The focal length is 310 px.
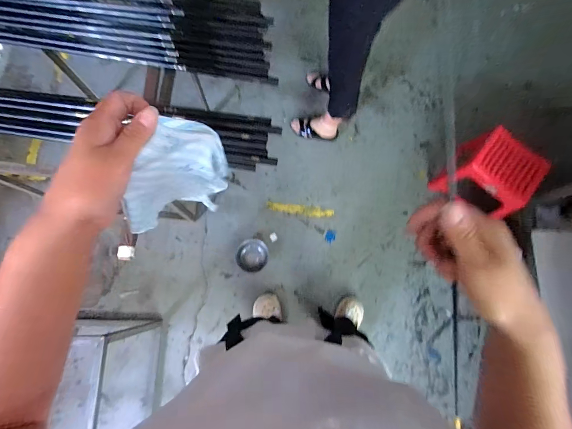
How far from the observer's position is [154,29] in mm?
902

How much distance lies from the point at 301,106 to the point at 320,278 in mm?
799

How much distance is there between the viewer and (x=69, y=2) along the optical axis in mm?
933

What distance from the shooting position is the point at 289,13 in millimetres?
1433

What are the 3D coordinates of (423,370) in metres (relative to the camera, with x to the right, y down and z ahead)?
(0.548, 0.625, 1.221)

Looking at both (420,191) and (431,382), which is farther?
(420,191)

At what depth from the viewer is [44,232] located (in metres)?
0.234

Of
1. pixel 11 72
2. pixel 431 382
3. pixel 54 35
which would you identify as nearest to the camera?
pixel 54 35

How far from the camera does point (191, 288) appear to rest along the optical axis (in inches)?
50.47

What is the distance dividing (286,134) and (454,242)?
4.023 ft

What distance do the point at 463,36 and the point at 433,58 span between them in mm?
153

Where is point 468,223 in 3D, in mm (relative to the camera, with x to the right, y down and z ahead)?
(144, 7, 242)

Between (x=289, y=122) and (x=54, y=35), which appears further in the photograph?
(x=289, y=122)

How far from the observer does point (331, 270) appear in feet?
4.322

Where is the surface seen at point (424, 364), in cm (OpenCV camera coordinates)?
(55.2, 60.1, 122.2)

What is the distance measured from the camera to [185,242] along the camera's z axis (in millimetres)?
1304

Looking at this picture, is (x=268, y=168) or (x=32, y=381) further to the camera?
(x=268, y=168)

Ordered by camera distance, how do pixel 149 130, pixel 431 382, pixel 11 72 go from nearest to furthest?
1. pixel 149 130
2. pixel 431 382
3. pixel 11 72

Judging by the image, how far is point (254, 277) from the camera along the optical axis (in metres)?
1.307

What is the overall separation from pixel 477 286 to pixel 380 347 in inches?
45.07

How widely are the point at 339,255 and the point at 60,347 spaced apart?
1127 mm

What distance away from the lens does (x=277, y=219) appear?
1.334m

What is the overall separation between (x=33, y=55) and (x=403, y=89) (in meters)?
1.728
